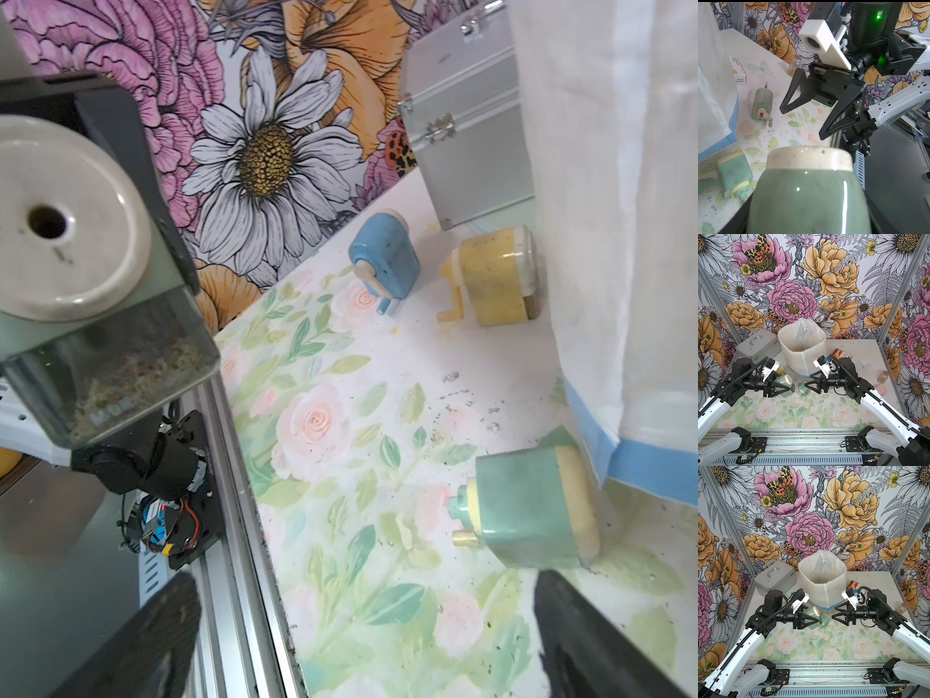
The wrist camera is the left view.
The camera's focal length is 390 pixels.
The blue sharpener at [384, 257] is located 387 mm from the end effector's fingertips.
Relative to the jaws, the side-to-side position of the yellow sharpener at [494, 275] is 117 mm to the right.
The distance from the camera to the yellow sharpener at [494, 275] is 364 mm.
